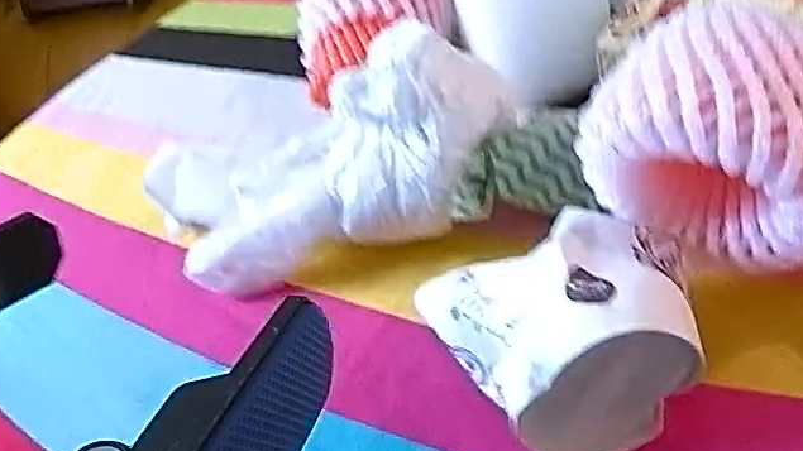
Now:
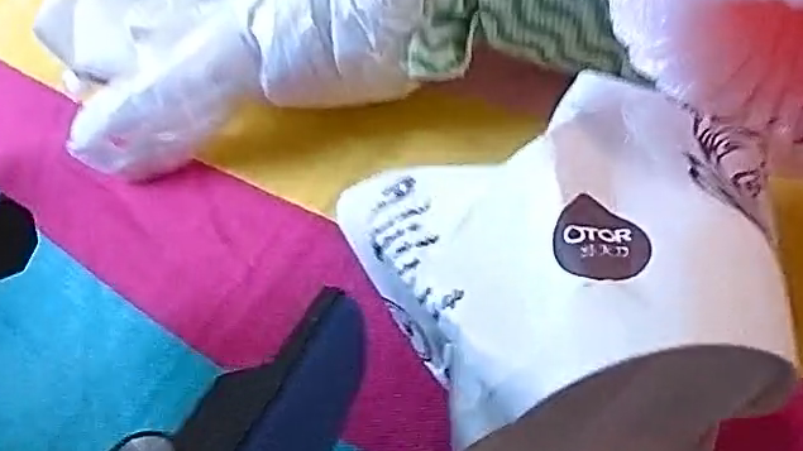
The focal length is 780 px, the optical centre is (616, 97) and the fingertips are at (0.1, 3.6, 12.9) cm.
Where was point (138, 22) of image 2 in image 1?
[243, 182]
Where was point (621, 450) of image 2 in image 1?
[605, 424]
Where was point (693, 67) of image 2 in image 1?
[633, 202]
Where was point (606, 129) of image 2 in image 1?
[586, 234]
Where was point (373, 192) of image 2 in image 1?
[447, 281]
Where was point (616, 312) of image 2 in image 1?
[599, 319]
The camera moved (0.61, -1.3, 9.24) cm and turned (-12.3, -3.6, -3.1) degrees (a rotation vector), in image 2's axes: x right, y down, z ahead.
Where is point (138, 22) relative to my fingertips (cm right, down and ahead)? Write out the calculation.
In image 1: (243, 182)
Lens distortion: too large to triangulate
Depth: about 18.1 cm
Right of the camera: about -12.9 cm
Down from the camera: about -2.0 cm
Offset = (right, down, depth) - fingertips = (-12.9, -2.0, 18.1) - (0.1, 3.6, 12.9) = (-13.0, -5.6, 5.2) cm
Between the fingers? no
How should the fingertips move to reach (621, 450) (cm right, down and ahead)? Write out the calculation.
In image 1: (605, 424)
Lens distortion: large, but it has little effect on this depth
Without the rotation = (605, 424) rotated by (12.3, 3.6, 3.1) degrees = (641, 241)
Shift in y = 241 - 450 = -209 px
Pixels from centre = 241 - 97 = 144 px
Depth = (focal length * move down - pixels from centre * move ahead) / shift = (780 * (-1.3) - 144 * 9.24) / (-209) = (-1014 - 1330.56) / (-209) = -2344.56 / (-209) = 11.2 cm
Right of the camera: about 0.1 cm
Down from the camera: about 5.5 cm
Offset = (right, down, depth) - fingertips = (0.1, 5.5, 11.2) - (0.1, 3.6, 12.9) = (0.0, 1.9, -1.7) cm
Between the fingers? maybe
